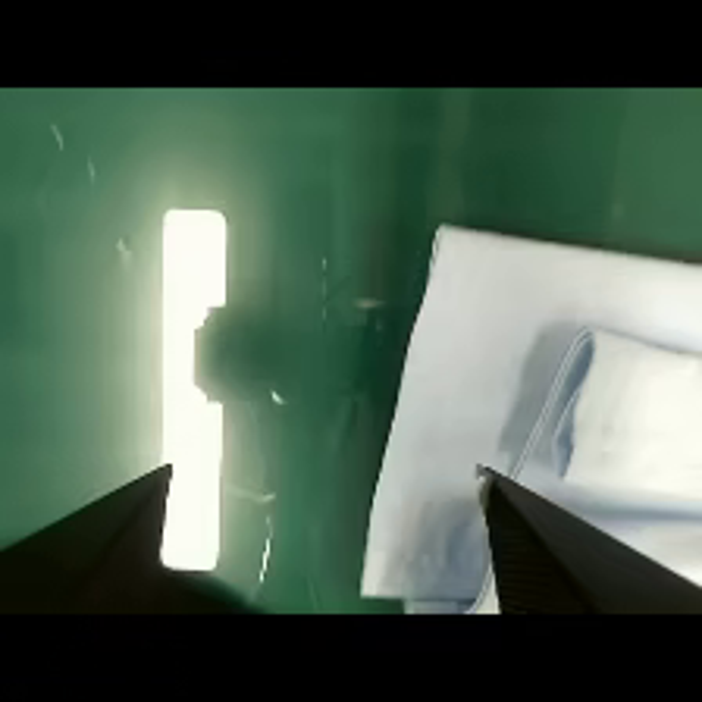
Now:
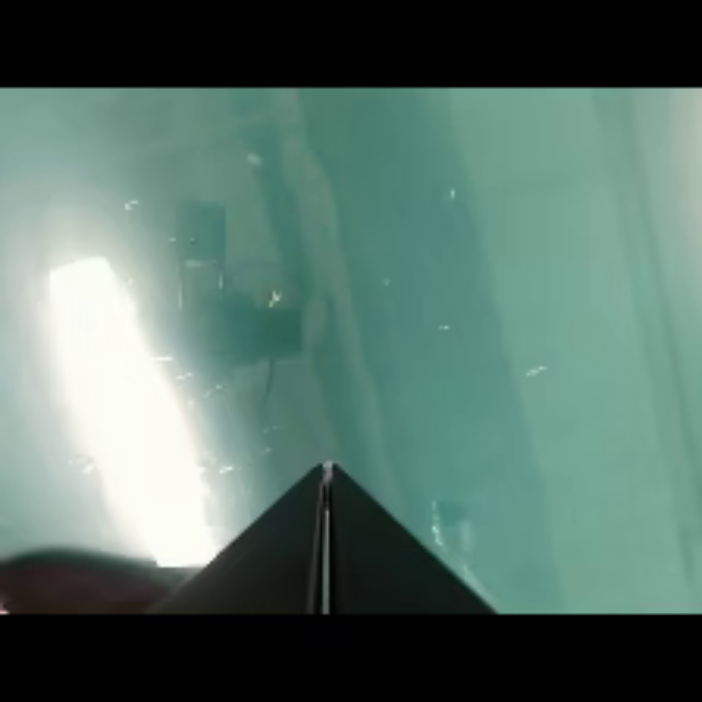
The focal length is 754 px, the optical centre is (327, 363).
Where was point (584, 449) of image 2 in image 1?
out of view
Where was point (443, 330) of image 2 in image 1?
out of view
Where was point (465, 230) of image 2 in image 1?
out of view
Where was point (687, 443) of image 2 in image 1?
out of view
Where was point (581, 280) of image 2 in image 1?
out of view
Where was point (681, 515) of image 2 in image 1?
out of view
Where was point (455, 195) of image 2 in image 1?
out of view
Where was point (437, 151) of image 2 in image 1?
out of view
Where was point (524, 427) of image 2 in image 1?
out of view
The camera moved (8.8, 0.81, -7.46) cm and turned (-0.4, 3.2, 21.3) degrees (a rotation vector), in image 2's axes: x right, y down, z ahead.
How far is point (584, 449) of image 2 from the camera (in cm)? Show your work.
Match in image 1: out of view, so can't triangulate
Depth ≈ 38.9 cm
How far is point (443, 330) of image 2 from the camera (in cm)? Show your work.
Match in image 1: out of view, so can't triangulate
Depth ≈ 36.6 cm
